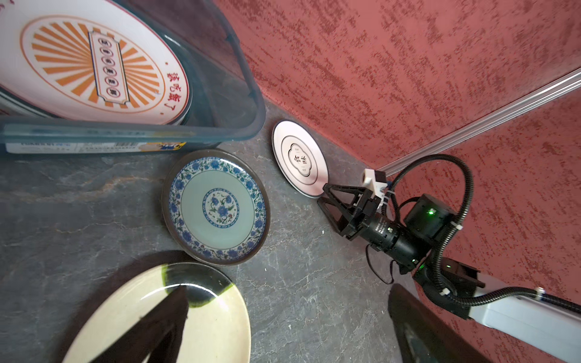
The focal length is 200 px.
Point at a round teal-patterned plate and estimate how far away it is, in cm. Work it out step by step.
Pixel: (215, 201)
Opposite edges: (215, 149), (215, 264)
Size in the image = 264 - 149 = 115 px
Physical size ≈ 14.7 cm
Distance = focal length × physical size / size in the image = 200 × 14.7 / 115 = 25.6 cm
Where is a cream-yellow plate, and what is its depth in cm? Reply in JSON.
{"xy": [216, 329], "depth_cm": 22.1}
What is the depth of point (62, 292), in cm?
16.0
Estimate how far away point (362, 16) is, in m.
0.383
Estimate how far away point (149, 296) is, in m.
0.188
